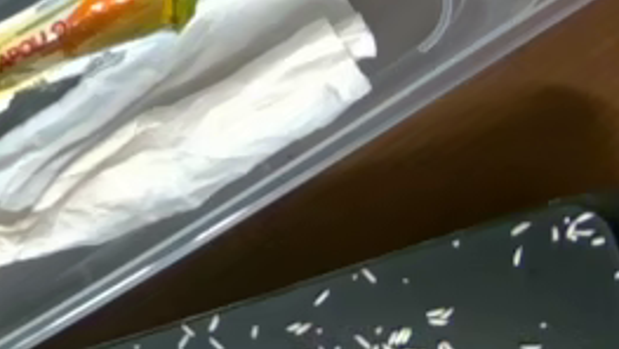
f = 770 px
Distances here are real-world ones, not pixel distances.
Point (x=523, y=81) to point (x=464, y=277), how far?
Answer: That's roughly 76mm.
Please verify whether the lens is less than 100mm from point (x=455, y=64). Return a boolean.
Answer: False
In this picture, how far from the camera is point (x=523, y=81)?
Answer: Around 308mm.
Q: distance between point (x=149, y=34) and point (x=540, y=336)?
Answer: The distance is about 179mm.
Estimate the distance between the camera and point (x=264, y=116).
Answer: Roughly 273mm from the viewpoint.
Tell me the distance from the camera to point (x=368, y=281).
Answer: Approximately 303mm.
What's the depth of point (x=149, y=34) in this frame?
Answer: Its depth is about 279mm.
